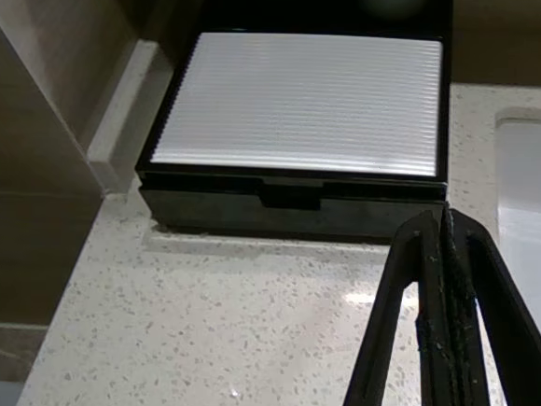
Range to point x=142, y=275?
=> In this image, the depth of point x=142, y=275 is roughly 46.6 cm.
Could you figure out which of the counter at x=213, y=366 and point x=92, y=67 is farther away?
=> Checking the counter at x=213, y=366 against point x=92, y=67, the farther from the camera turns out to be point x=92, y=67.
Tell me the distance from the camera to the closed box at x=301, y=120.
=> In camera coordinates, the closed box at x=301, y=120 has a depth of 44.7 cm.
